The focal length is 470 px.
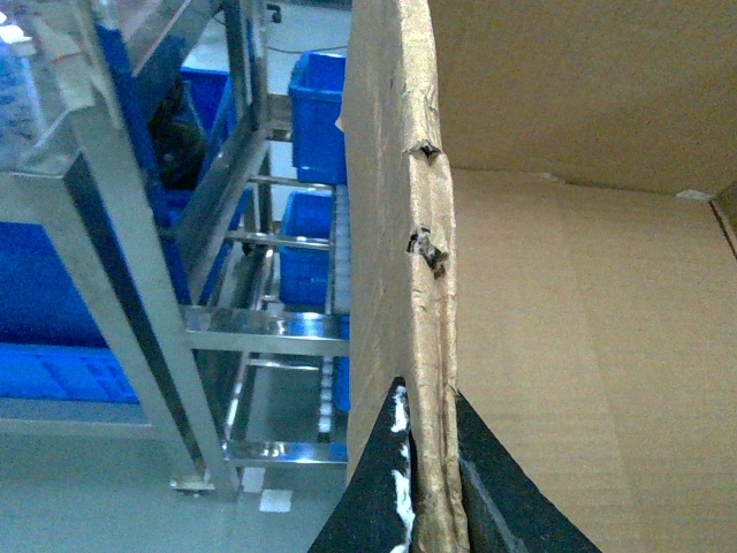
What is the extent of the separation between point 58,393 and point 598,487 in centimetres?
82.8

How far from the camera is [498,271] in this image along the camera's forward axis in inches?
12.19

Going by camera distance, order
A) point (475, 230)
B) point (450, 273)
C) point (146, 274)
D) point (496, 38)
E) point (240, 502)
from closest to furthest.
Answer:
point (450, 273)
point (496, 38)
point (475, 230)
point (146, 274)
point (240, 502)

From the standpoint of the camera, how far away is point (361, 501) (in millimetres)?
64

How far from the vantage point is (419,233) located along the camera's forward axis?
8.5 centimetres

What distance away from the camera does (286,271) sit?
115.5cm

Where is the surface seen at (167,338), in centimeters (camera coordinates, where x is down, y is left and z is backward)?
(6.3, 26.2, -56.5)

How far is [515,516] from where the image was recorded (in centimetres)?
6.3

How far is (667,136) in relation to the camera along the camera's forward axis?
31.4cm

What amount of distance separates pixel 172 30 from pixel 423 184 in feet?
2.263

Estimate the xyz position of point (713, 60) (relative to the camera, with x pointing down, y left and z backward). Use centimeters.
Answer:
(-12.8, -18.6, -26.5)

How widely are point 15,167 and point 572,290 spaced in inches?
18.48

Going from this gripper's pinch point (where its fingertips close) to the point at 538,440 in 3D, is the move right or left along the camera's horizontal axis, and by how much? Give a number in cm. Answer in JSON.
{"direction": "right", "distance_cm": 7.8}

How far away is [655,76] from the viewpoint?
0.889ft

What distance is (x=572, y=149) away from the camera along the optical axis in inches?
12.79

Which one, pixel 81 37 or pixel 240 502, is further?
pixel 240 502

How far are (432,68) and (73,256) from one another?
0.482 meters

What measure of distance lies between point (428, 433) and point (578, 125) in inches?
11.43

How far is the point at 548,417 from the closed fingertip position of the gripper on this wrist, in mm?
197

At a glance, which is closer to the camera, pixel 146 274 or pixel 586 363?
pixel 586 363

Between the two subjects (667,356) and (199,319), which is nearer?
(667,356)

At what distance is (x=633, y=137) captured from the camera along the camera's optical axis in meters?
0.315

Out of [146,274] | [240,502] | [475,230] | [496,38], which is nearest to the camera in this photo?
[496,38]

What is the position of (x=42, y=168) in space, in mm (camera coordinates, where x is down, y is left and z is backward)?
(-103, 298, -404)

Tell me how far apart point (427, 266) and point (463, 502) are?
0.039 m

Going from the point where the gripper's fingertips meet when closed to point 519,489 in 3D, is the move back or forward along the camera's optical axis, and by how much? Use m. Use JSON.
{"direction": "back", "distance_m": 0.033}

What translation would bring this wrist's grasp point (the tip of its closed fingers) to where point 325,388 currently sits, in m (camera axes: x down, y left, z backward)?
(0.205, 0.137, -0.936)
